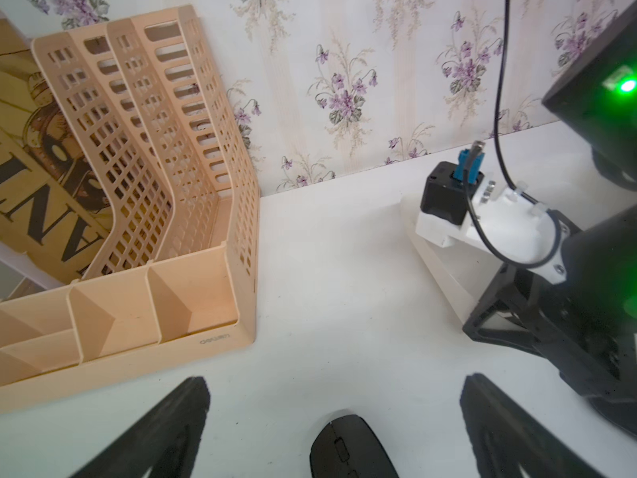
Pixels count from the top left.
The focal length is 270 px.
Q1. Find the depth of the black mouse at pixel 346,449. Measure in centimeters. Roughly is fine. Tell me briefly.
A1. It's 21cm away.

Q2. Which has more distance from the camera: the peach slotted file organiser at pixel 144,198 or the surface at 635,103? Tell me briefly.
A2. The more distant is the peach slotted file organiser at pixel 144,198.

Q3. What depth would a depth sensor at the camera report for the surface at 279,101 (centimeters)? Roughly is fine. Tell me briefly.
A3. Roughly 46cm.

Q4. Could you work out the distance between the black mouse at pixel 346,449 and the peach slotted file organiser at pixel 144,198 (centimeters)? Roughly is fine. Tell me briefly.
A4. roughly 44cm

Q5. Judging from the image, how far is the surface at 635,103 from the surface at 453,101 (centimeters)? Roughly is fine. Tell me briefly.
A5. 47cm or so.

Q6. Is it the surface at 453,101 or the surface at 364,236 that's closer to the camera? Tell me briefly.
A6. The surface at 364,236, it seems.

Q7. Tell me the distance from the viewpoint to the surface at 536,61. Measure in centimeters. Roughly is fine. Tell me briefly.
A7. Somewhere near 46cm.

